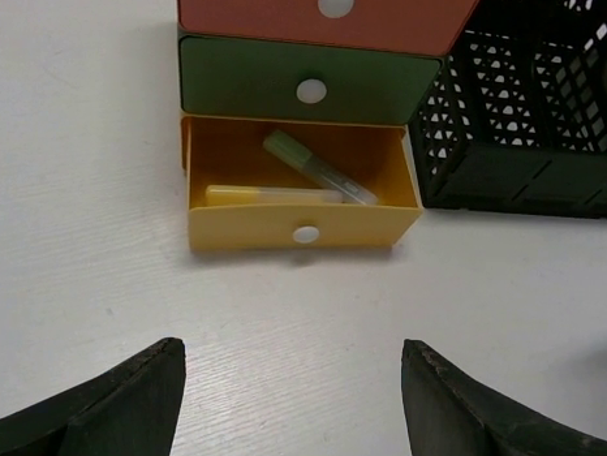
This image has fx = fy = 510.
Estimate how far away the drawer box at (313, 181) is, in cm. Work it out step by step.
Real size ≈ 19.2 cm
Edges: (188, 184), (411, 179)
Apparent size = sqrt((411 - 188)^2 + (184 - 179)^2) = 223 px
Depth = focal length * real size / apparent size = 510 * 19.2 / 223 = 43.9 cm
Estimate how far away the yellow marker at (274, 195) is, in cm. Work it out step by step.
Real size ≈ 11.7 cm
Edges: (206, 195), (341, 195)
Apparent size = 341 - 206 = 135 px
Depth = focal length * real size / apparent size = 510 * 11.7 / 135 = 44.2 cm
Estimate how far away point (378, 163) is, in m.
0.47
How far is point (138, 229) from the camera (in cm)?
42.6
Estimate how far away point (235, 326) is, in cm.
40.8
